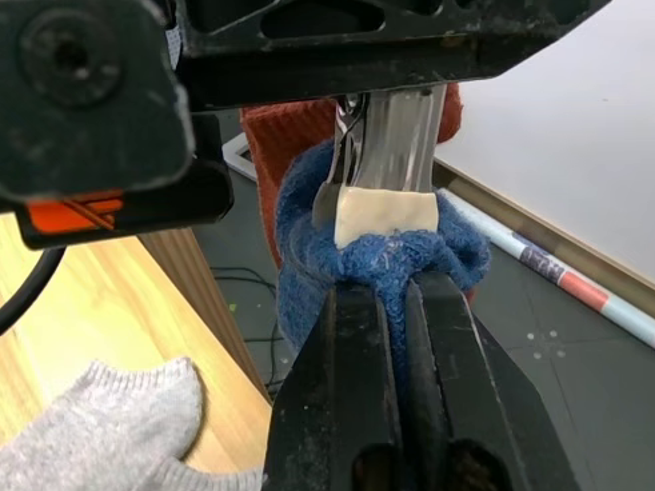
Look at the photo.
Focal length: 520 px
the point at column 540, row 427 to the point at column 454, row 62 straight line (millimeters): 54
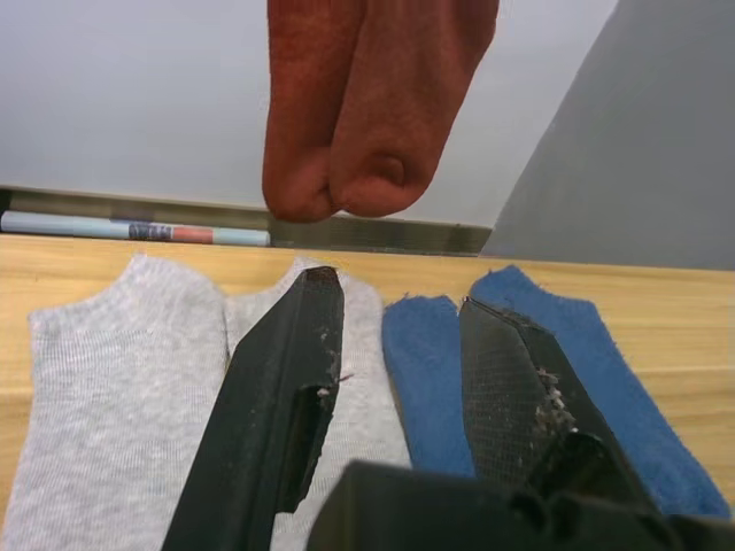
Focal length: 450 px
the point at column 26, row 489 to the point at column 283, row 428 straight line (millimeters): 177
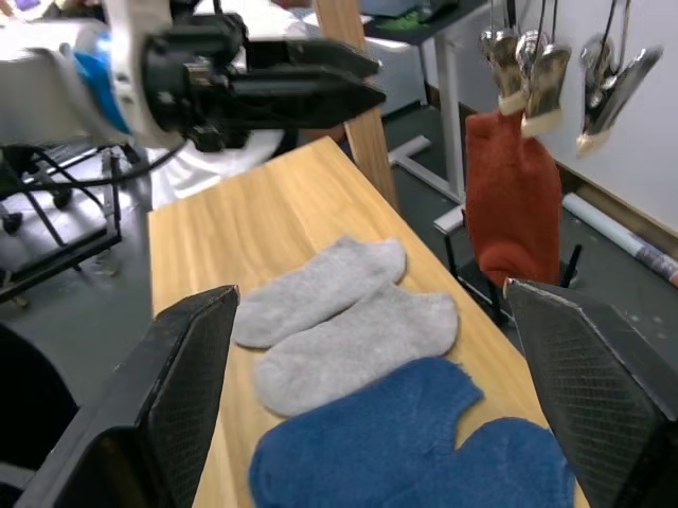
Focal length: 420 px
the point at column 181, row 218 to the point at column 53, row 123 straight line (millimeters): 408
